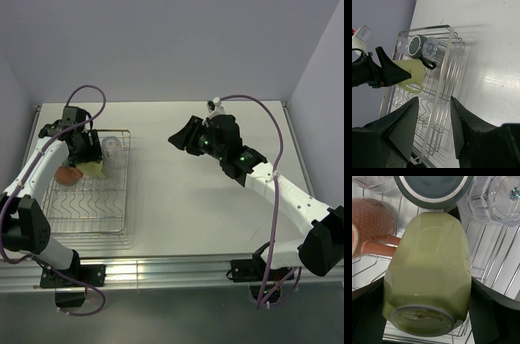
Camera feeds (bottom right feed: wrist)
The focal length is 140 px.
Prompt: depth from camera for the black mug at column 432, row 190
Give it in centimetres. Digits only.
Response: 13.5

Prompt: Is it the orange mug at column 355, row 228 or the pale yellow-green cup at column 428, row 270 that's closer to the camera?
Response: pale yellow-green cup

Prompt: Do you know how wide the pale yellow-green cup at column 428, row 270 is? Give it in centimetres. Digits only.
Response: 6.8

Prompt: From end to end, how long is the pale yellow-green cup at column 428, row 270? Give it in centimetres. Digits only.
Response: 11.8

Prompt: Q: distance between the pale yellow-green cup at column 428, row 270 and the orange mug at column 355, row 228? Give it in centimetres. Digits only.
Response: 9.3

